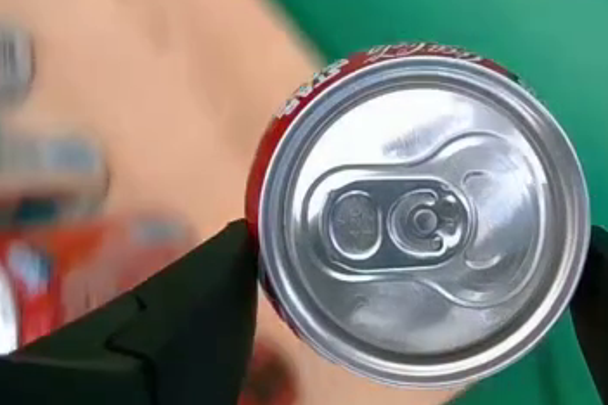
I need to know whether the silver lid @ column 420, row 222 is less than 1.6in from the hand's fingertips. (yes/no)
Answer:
Yes
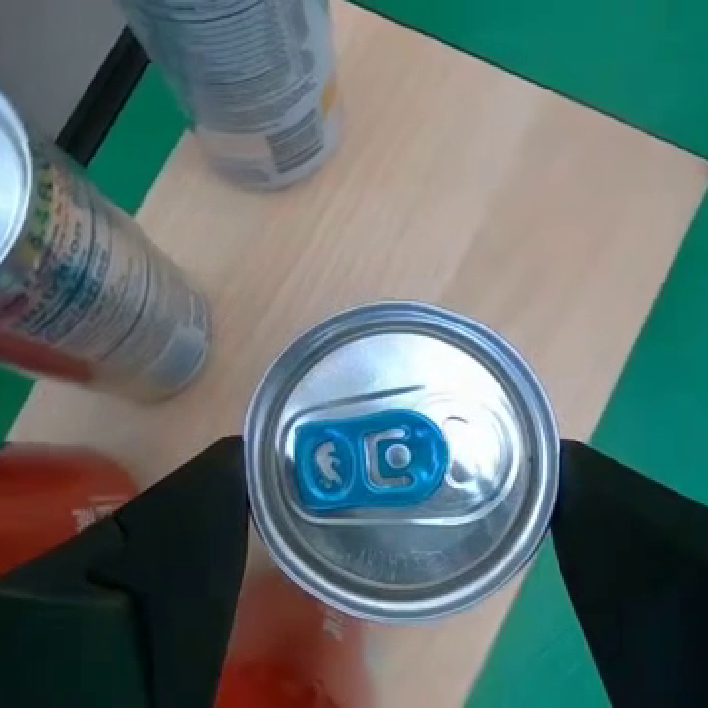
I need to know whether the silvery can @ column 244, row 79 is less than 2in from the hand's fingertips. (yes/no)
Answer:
No
